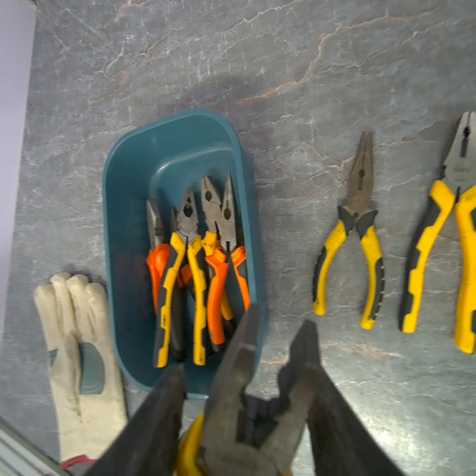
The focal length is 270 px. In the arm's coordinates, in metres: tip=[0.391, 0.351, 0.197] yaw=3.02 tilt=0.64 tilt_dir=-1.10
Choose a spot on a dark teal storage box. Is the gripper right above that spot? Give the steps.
Dark teal storage box: at (162, 157)
Spot straight below the gripper: (243, 383)
Error right in the picture ≈ -0.173 m
Error up in the picture ≈ 0.144 m
Picture right, in the arm's axes = (cos(yaw), sin(yaw)) = (cos(3.02), sin(3.02)) = (-0.993, 0.121)
Picture up, in the arm's axes = (-sin(yaw), cos(yaw)) = (-0.121, -0.993)
Move = error right × picture right + error up × picture up = -0.173 × (-0.993, 0.121) + 0.144 × (-0.121, -0.993) = (0.154, -0.164) m
Target = tip + move = (0.391, 0.351) + (0.154, -0.164) = (0.545, 0.187) m
Length of the move = √(0.154² + (-0.164)²) = 0.225 m
Lined up (within 0.02 m)? 0.225 ≥ 0.02, so no
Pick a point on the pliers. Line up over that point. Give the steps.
Pliers: at (458, 187)
Spot straight below the gripper: (243, 383)
Error right in the picture ≈ 0.114 m
Error up in the picture ≈ 0.089 m
Picture right, in the arm's axes = (cos(yaw), sin(yaw)) = (cos(3.02), sin(3.02)) = (-0.993, 0.121)
Picture up, in the arm's axes = (-sin(yaw), cos(yaw)) = (-0.121, -0.993)
Move = error right × picture right + error up × picture up = 0.114 × (-0.993, 0.121) + 0.089 × (-0.121, -0.993) = (-0.124, -0.075) m
Target = tip + move = (0.391, 0.351) + (-0.124, -0.075) = (0.267, 0.276) m
Length of the move = √((-0.124)² + (-0.075)²) = 0.145 m
Lined up before moving (within 0.02 m)? 0.145 ≥ 0.02, so no
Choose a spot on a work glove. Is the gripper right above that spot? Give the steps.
Work glove: at (72, 303)
Spot straight below the gripper: (243, 383)
Error right in the picture ≈ -0.335 m
Error up in the picture ≈ -0.031 m (measured parallel to the ground, though from here the point appears above the landing spot)
Picture right, in the arm's axes = (cos(yaw), sin(yaw)) = (cos(3.02), sin(3.02)) = (-0.993, 0.121)
Picture up, in the arm's axes = (-sin(yaw), cos(yaw)) = (-0.121, -0.993)
Move = error right × picture right + error up × picture up = -0.335 × (-0.993, 0.121) + (-0.031) × (-0.121, -0.993) = (0.336, -0.010) m
Target = tip + move = (0.391, 0.351) + (0.336, -0.010) = (0.727, 0.341) m
Length of the move = √(0.336² + (-0.010)²) = 0.336 m
Lined up (within 0.02 m)? 0.336 ≥ 0.02, so no
